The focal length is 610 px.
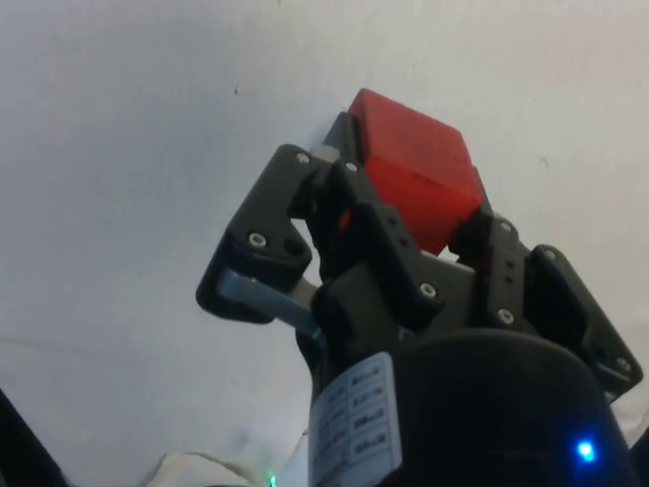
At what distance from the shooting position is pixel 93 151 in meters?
0.46

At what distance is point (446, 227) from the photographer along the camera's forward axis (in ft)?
0.71

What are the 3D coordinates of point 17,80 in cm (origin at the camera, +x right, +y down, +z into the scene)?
(-20.5, -11.5, 41.3)

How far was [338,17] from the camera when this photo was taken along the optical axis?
40.6 cm

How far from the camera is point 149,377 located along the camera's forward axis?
66.8 cm

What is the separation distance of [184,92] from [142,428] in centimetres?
46.1

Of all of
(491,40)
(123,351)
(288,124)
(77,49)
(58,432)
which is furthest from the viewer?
(58,432)

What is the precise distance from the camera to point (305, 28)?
0.41 metres

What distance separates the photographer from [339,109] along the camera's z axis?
1.491 feet

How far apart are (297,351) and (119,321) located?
0.18 metres

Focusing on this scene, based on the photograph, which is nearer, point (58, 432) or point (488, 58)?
point (488, 58)

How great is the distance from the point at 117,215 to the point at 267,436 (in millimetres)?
377

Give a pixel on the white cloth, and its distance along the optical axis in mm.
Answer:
[123,152], 462 mm

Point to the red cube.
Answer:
[417,166]

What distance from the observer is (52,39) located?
395 mm

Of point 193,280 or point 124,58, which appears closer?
point 124,58

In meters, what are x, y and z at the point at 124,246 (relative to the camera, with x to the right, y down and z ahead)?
(-0.172, -0.007, 0.528)

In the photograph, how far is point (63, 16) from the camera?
15.21 inches

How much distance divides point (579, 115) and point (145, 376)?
1.619ft
